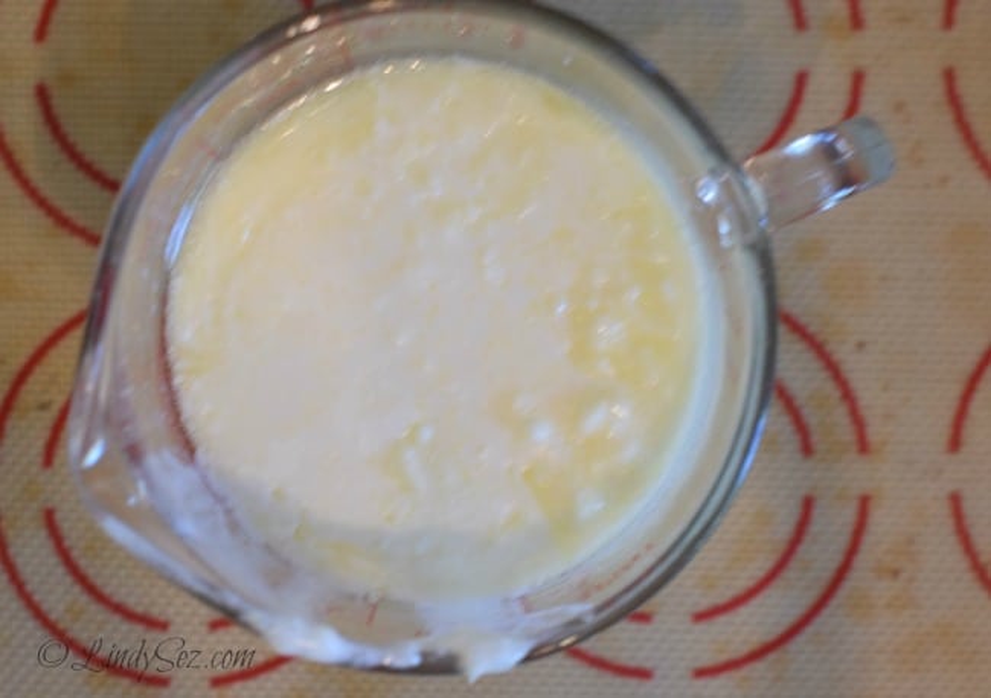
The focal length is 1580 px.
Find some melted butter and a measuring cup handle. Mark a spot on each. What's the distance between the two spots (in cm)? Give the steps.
Melted butter: pixel (438, 329), depth ~ 29.8 cm
Measuring cup handle: pixel (819, 171), depth ~ 28.5 cm
Gap across the image ~ 7.5 cm
Depth gap = 29.8 - 28.5 = 1.3 cm
Distance = sqrt(gap across the image**2 + depth gap**2) = sqrt(7.5**2 + 1.3**2) = 7.6 cm
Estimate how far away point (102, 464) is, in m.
0.278
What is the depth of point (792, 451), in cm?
32.5
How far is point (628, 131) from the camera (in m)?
0.305
